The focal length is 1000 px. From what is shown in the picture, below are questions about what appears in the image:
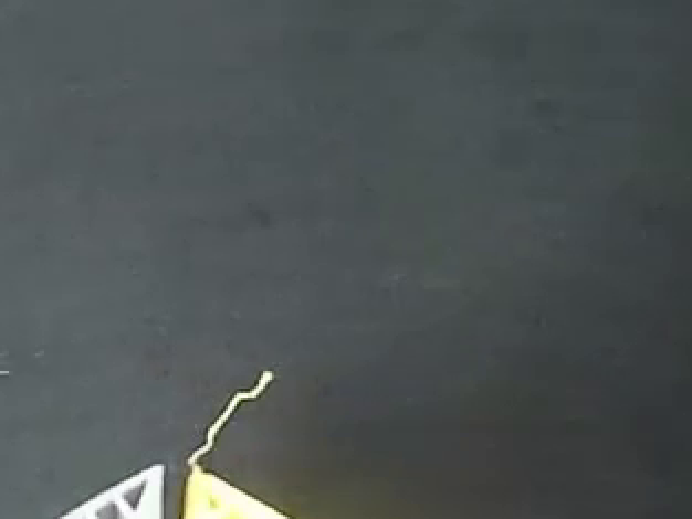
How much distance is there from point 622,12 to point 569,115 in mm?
19

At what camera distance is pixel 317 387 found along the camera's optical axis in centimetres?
16.0

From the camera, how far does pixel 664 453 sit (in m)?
0.152

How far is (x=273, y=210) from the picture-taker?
169 mm

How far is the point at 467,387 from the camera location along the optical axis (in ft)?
0.517

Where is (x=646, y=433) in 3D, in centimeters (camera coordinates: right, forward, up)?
(4.4, 15.3, -2.6)

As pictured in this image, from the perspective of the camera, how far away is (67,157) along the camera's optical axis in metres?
0.176

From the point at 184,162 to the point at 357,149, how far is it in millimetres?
30

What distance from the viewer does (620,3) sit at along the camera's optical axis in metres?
0.172

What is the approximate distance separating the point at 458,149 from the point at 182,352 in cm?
5.6

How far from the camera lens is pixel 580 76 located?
0.169 metres

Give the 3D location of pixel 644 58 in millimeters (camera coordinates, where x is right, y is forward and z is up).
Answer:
(46, 168, 31)

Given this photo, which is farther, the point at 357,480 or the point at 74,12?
the point at 74,12

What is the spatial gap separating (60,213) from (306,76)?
4.9 centimetres

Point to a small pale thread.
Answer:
(231, 409)

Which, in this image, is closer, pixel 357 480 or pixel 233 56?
pixel 357 480

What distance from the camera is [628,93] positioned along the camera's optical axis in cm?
16.7

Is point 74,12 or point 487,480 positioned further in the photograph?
point 74,12
